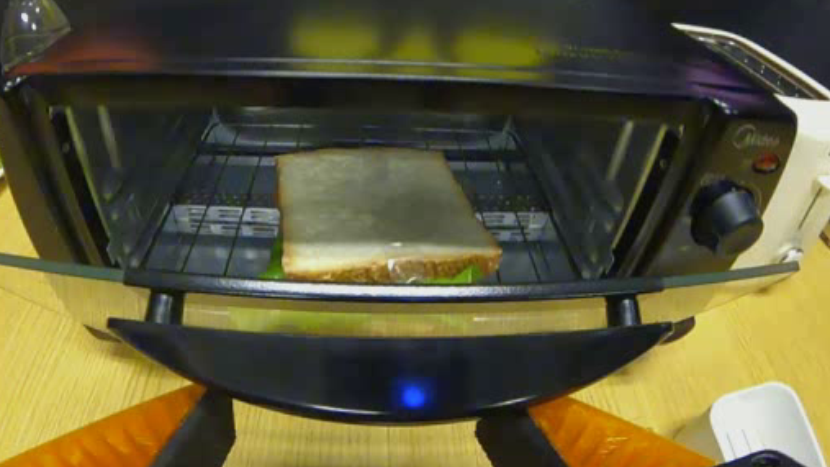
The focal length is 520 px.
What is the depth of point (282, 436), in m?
0.23
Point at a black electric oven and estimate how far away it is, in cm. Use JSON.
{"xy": [372, 104], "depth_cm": 16.0}
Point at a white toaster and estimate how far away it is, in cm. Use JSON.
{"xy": [806, 154], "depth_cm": 23.0}
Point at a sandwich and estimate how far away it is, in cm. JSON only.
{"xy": [382, 218], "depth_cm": 25.6}
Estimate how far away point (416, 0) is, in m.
0.24
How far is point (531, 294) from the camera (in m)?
0.12
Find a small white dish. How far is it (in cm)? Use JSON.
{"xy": [765, 425], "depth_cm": 18.7}
